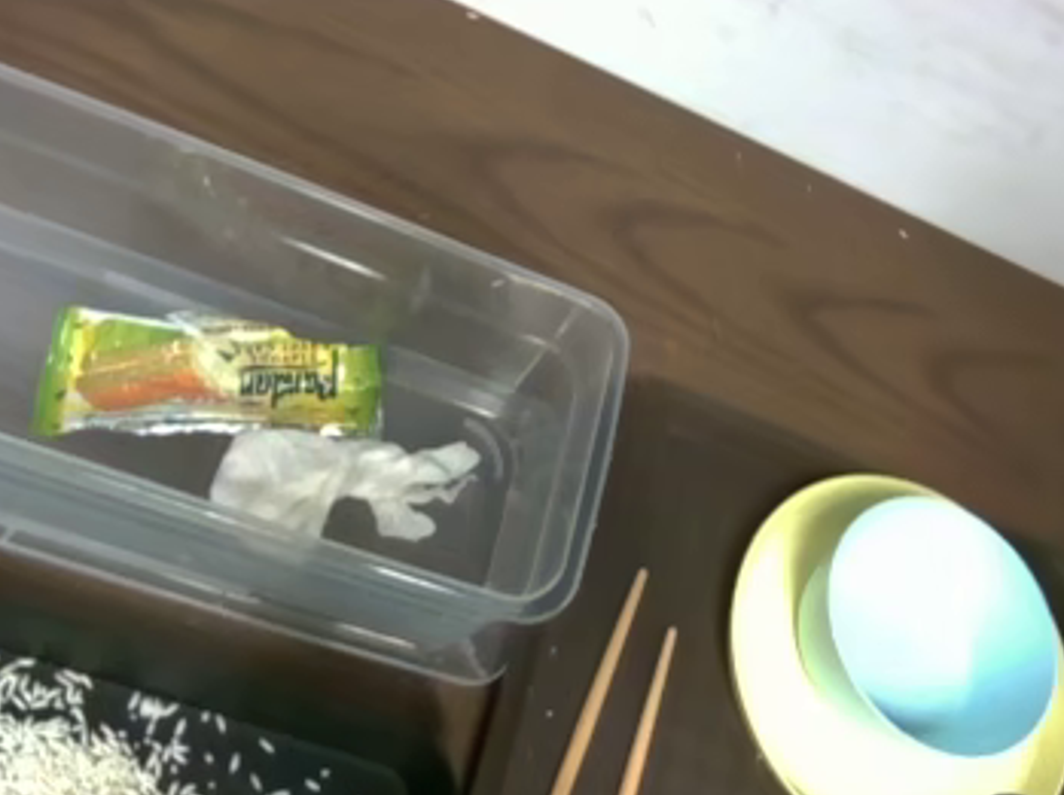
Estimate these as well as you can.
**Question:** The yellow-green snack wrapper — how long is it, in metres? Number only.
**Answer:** 0.132

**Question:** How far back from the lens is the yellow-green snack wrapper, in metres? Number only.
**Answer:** 0.409

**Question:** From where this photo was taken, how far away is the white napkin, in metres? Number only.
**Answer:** 0.390

